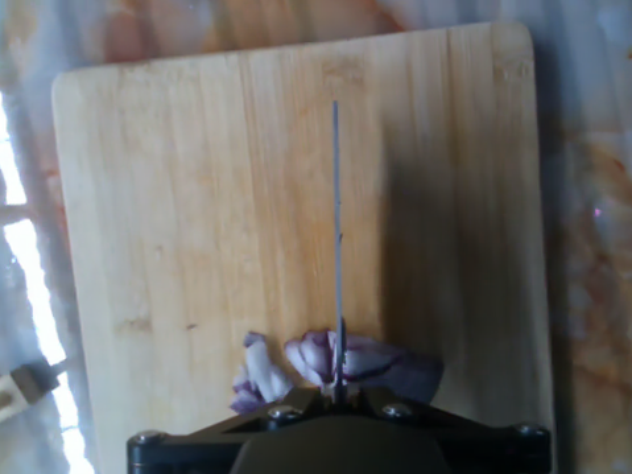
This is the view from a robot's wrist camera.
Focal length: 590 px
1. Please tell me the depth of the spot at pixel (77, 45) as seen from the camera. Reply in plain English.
Estimated at 0.317 meters.
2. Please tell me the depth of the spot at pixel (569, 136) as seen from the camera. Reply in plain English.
Estimated at 0.286 meters.
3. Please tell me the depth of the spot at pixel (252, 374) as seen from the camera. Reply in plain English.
Estimated at 0.295 meters.
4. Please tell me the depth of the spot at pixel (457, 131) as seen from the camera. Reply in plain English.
Estimated at 0.277 meters.
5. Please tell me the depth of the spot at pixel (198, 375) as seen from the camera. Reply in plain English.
Estimated at 0.309 meters.
